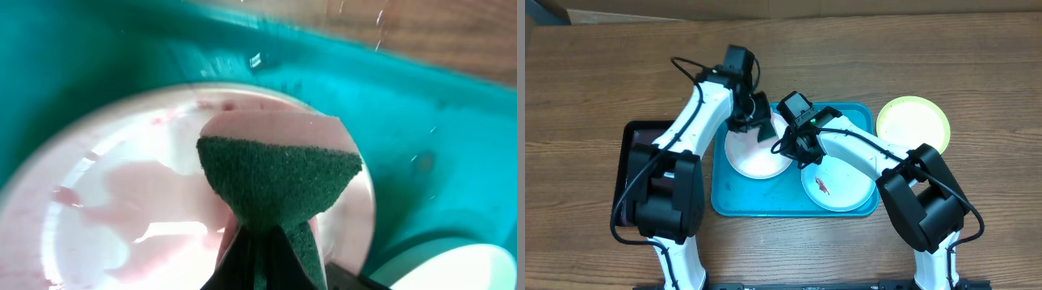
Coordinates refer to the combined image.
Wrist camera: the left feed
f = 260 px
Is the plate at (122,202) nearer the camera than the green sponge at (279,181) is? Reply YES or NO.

NO.

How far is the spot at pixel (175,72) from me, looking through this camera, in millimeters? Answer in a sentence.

The depth of the spot at pixel (175,72) is 118 millimeters.

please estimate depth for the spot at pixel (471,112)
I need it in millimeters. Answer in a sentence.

Relative to the camera, the spot at pixel (471,112) sits at a depth of 177 millimeters.

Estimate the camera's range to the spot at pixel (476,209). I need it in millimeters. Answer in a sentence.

The spot at pixel (476,209) has a depth from the camera of 219 millimeters.

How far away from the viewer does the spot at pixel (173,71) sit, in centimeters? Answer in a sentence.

The estimated depth of the spot at pixel (173,71) from the camera is 11.7 centimeters.

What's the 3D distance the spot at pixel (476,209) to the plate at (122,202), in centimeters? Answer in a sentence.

The segment joining the spot at pixel (476,209) and the plate at (122,202) has a length of 26.8 centimeters.

